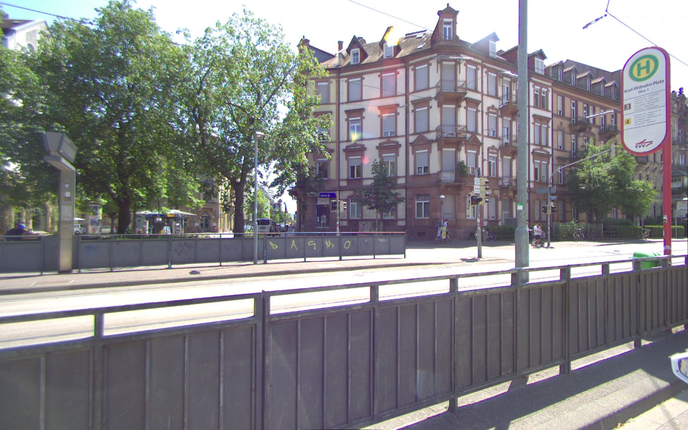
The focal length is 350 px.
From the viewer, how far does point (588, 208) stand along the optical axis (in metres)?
34.0

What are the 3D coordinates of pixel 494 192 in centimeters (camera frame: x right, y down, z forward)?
(1374, -223, 3280)

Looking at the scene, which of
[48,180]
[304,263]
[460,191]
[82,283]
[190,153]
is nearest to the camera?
[82,283]

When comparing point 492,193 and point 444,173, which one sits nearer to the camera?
point 444,173

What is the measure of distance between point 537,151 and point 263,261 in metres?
33.5

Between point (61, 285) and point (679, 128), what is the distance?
75.2 m

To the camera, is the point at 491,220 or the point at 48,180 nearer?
the point at 48,180

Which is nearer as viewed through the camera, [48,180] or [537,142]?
[48,180]

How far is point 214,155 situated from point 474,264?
44.6ft

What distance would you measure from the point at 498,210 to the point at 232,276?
96.9 ft

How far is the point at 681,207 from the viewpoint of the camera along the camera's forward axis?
43915mm

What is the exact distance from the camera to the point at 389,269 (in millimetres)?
10879

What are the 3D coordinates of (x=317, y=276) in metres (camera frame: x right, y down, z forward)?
(-0.77, 1.50, 9.33)

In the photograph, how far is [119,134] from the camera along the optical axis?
66.9 ft

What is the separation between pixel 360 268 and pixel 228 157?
42.8 feet

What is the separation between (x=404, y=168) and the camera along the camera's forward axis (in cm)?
3191

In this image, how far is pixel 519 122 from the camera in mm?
3154

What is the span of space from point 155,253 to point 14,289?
326 cm

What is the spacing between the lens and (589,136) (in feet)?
136

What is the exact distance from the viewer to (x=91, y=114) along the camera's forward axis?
15.9m

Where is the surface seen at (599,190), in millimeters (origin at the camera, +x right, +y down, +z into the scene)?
(22883, -2385, 31894)

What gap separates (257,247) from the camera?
11.6 metres

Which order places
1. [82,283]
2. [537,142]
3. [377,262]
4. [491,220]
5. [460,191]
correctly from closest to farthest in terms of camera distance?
[82,283]
[377,262]
[460,191]
[491,220]
[537,142]
